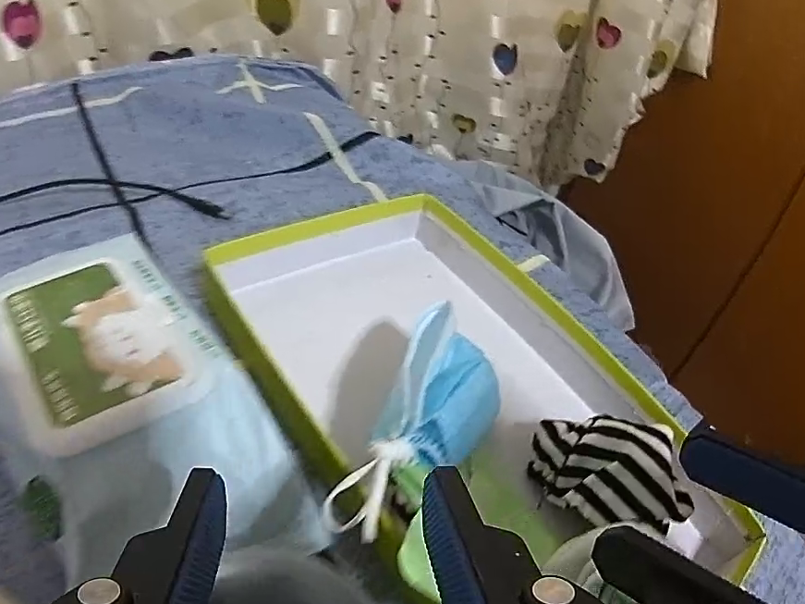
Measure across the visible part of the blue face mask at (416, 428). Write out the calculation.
True span ≈ 3.6 cm
Edges: (382, 411), (467, 455)
Span in the image = √((467 − 382)² + (455 − 411)²) = 96 px
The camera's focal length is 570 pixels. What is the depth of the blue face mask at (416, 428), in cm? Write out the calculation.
Distance = focal length × true span ÷ span in the image = 570 × 3.6 ÷ 96 = 21.4 cm
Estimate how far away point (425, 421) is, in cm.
19.4
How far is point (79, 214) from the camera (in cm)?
33.5
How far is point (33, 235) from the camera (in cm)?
31.4
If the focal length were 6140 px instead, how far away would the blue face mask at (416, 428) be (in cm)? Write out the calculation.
Distance = focal length × true span ÷ span in the image = 6140 × 3.6 ÷ 96 = 230.2 cm
